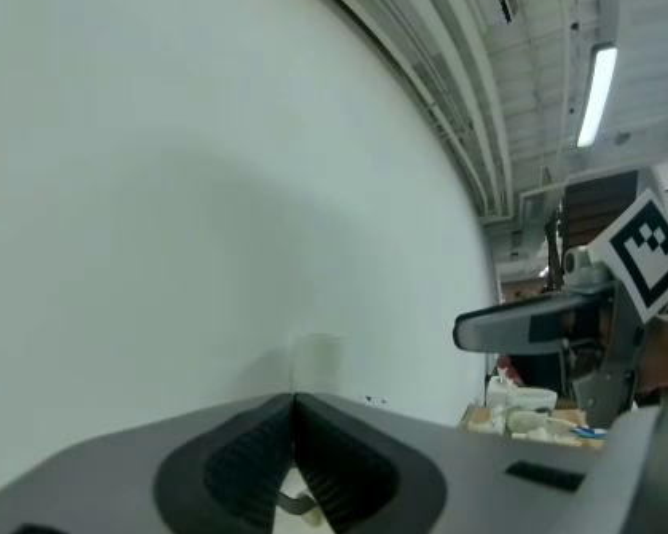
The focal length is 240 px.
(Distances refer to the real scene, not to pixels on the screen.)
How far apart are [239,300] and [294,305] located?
81mm

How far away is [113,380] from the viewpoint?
131 millimetres

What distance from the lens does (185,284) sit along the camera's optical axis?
0.655 feet

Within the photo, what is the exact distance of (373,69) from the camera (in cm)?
89.5

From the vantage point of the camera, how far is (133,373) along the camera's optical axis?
0.475 ft

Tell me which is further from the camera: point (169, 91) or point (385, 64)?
point (385, 64)

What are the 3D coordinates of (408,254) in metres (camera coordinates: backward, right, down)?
(-0.675, 0.210, -0.036)

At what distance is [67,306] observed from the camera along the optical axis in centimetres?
11.5

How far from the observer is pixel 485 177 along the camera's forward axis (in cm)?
234.6

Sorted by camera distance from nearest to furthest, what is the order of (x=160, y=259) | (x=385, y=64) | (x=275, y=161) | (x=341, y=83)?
(x=160, y=259), (x=275, y=161), (x=341, y=83), (x=385, y=64)

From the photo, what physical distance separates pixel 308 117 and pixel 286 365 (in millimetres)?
436

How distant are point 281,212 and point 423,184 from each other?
2.795 ft

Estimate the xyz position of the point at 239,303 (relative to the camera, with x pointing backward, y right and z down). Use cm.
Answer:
(-24.4, -10.1, 4.0)

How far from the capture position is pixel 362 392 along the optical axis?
0.40m

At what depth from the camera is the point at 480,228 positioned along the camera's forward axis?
306.9cm

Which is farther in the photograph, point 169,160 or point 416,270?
point 416,270

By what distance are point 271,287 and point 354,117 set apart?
54.2 cm

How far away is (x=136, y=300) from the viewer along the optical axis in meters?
0.16

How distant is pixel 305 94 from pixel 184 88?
0.897 feet

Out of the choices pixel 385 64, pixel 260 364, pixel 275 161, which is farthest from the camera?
pixel 385 64

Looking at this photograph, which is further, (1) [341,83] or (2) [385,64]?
(2) [385,64]

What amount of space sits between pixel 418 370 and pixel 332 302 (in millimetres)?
411

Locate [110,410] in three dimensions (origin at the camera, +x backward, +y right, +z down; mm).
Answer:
(-122, -173, 116)
